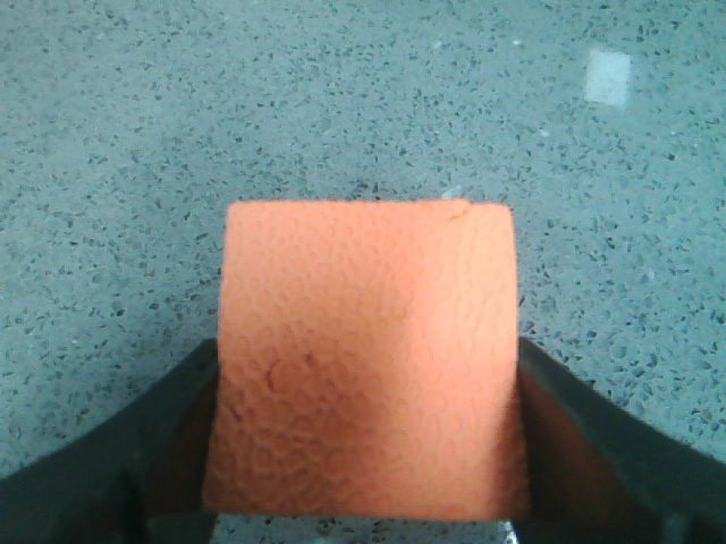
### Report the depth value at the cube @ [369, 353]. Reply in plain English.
The depth of the cube @ [369, 353] is 10.3 centimeters.

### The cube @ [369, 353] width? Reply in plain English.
To grasp the cube @ [369, 353], the gripper must open about 5.5 centimeters.

